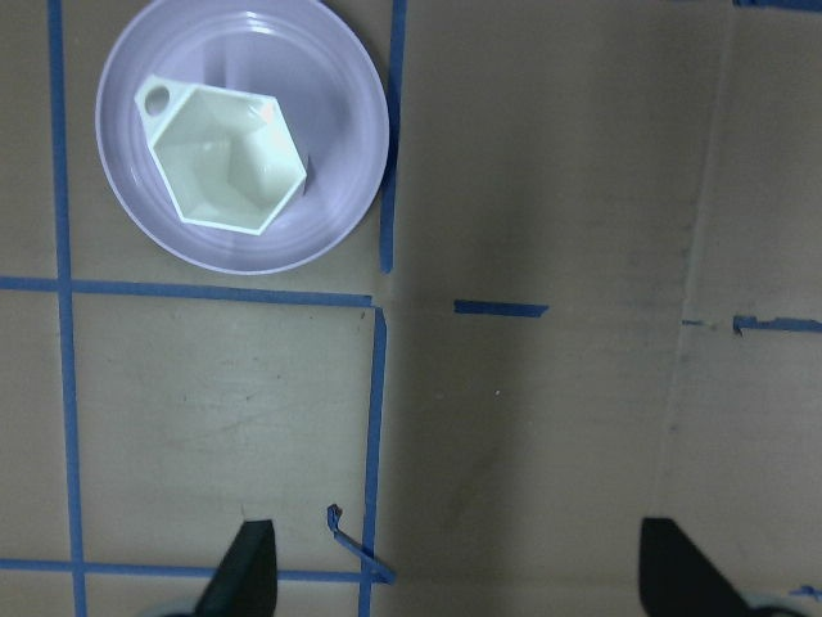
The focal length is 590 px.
1. Left or right of the gripper: the round glossy pale lavender plate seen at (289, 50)?
left
2. How deep is the round glossy pale lavender plate relative to the fingertips, in the gripper's pointing direction (inches)?
10.9
3. Robot, how far up or down in your own frame do you need to shift to line up with the round glossy pale lavender plate (inches)?
8.3 up
